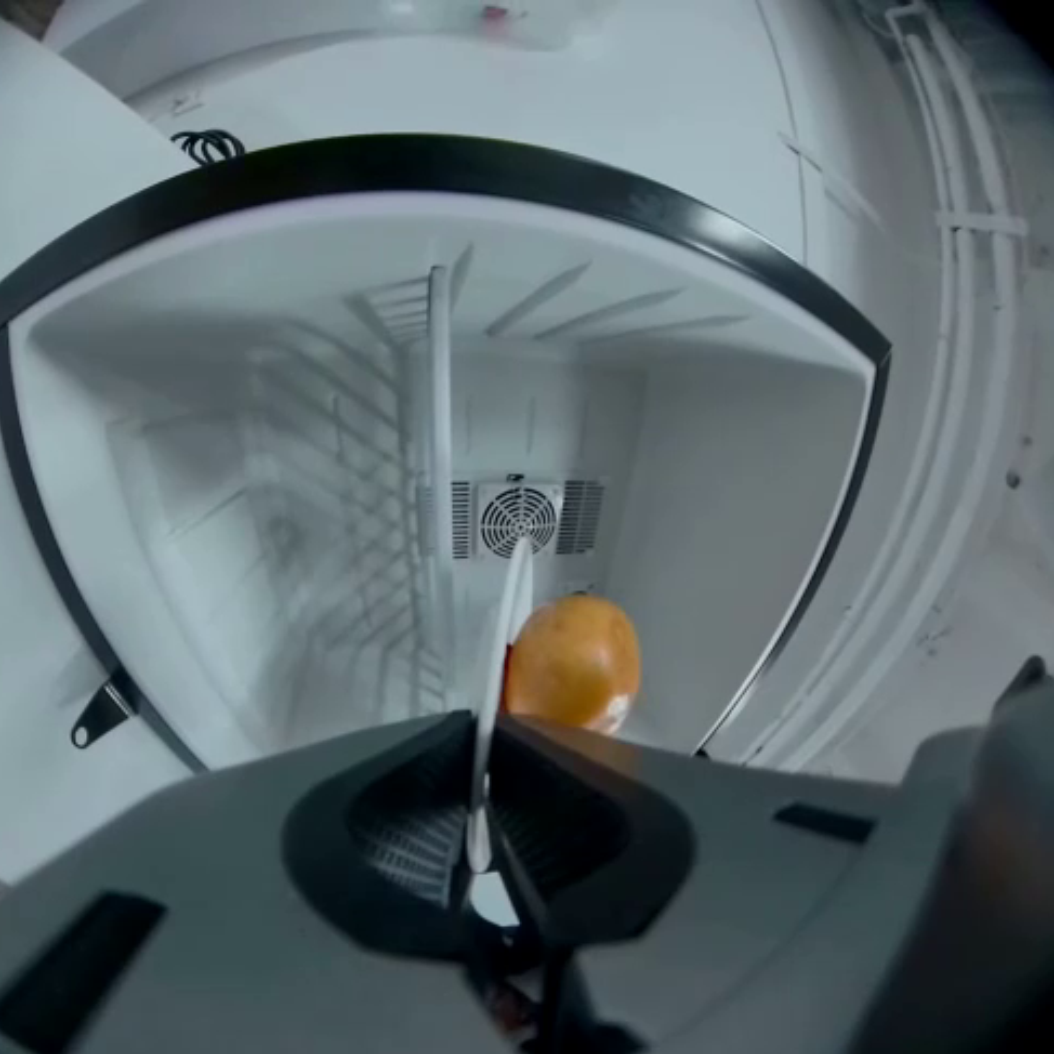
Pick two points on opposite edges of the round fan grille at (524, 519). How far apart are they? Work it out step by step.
True size ≈ 7.9 cm
Edges: (482, 526), (554, 515)
Apparent size = √((554 - 482)² + (526 - 515)²) = 73 px
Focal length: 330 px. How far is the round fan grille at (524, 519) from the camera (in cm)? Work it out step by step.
Distance from the camera = focal length · true size / apparent size = 330 · 7.9 / 73 = 35.7 cm
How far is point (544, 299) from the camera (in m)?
0.13
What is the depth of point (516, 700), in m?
0.15
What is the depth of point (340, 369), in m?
0.25
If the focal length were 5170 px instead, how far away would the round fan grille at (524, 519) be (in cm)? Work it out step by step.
Distance from the camera = focal length · true size / apparent size = 5170 · 7.9 / 73 = 559.5 cm
